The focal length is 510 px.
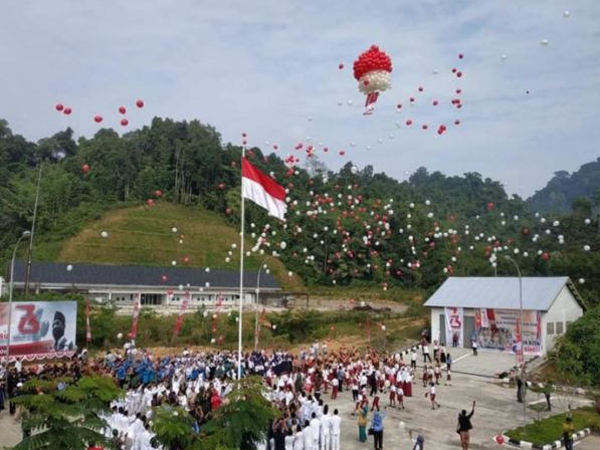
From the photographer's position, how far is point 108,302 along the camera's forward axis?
121 ft

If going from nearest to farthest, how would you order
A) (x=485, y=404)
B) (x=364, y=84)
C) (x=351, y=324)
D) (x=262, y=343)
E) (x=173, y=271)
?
(x=364, y=84) < (x=485, y=404) < (x=262, y=343) < (x=351, y=324) < (x=173, y=271)

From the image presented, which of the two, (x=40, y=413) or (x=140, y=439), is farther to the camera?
(x=140, y=439)

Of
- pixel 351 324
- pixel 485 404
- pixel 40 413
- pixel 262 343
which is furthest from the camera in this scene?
pixel 351 324

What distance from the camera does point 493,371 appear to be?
2694cm

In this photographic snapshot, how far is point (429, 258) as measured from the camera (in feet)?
213

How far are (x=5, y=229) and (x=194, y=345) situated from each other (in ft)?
131

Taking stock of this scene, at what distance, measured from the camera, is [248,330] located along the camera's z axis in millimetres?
37671

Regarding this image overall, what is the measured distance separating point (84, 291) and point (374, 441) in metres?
36.3

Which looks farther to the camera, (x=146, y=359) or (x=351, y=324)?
(x=351, y=324)

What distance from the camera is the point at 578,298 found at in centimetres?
3268

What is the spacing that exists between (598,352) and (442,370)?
7.40m

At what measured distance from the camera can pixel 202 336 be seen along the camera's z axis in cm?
3503

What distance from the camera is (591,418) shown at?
16.9 meters

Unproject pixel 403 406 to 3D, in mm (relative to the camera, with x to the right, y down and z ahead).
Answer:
(3807, 6682, 18798)

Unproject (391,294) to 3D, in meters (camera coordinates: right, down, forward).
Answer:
(10.82, 8.30, 60.81)

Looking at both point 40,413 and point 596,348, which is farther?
point 596,348

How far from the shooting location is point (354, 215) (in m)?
61.0

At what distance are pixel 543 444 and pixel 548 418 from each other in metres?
3.18

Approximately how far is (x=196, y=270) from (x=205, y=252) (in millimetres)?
15958

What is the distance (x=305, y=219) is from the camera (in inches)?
2567

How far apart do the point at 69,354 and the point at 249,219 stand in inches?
1877

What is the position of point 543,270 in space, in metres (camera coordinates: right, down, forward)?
(24.81, 4.69, 52.93)
